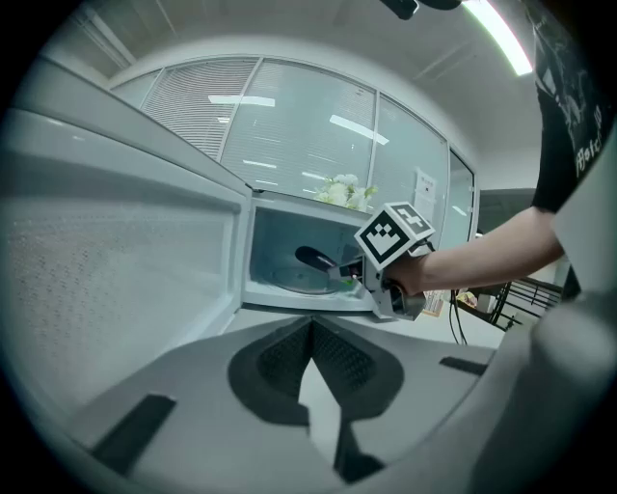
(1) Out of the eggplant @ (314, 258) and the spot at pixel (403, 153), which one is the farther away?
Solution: spot at pixel (403, 153)
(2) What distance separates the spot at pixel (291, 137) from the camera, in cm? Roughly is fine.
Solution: 86
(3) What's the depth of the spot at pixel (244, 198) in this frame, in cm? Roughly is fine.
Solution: 22
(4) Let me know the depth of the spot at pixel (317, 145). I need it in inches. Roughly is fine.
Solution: 36
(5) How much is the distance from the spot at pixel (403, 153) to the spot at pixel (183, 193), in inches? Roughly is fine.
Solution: 61
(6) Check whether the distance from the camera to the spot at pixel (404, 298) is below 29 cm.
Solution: yes
